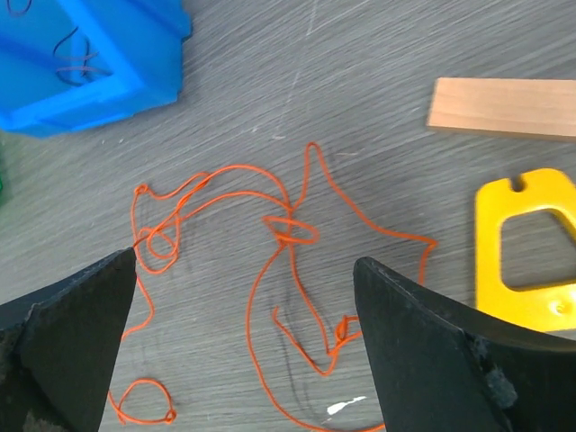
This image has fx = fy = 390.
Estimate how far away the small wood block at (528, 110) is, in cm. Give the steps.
Real span ≈ 2.7 cm
Edge pixels: (528, 136), (529, 79)
Span in pixels = √((529 − 528)² + (136 − 79)²) = 57 px
Distance = focal length × real span ÷ span in pixels = 390 × 2.7 ÷ 57 = 18.5 cm
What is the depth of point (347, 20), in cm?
23.6
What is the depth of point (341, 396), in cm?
22.5
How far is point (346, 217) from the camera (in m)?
0.230
